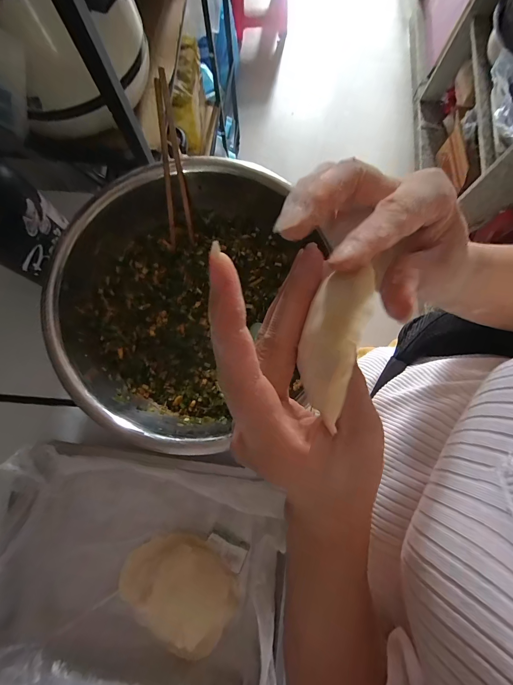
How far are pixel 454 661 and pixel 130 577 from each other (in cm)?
38.7

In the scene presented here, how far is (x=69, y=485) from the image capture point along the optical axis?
0.385 metres

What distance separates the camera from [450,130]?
1310 millimetres

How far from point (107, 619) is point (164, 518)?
134mm

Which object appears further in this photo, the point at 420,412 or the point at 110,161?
the point at 110,161

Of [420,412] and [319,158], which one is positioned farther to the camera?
[319,158]

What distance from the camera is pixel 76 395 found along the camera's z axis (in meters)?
0.332

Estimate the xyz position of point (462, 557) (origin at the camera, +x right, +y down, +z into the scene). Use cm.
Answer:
(9.4, 9.8, 14.1)

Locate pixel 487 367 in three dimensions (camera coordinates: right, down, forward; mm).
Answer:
(227, 25, 305)

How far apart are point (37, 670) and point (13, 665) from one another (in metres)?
0.026

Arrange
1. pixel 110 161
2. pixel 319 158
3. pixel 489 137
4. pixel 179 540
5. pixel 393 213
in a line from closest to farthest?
pixel 393 213 < pixel 179 540 < pixel 110 161 < pixel 489 137 < pixel 319 158

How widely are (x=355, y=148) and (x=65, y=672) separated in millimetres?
2179

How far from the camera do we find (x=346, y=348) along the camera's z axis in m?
0.119

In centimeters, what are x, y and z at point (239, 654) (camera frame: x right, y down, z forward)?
(-2.0, 37.8, 37.5)

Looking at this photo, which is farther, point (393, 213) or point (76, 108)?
point (76, 108)

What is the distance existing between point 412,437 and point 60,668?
0.470 metres

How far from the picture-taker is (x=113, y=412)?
34.0 centimetres

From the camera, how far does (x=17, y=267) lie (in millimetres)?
394

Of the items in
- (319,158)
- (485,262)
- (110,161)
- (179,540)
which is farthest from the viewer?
(319,158)

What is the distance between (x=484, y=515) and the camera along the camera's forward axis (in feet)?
0.482

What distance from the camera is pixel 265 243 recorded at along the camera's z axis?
1.474 feet

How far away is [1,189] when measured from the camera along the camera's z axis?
33.4 centimetres

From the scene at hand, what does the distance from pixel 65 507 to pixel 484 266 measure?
1.646 ft
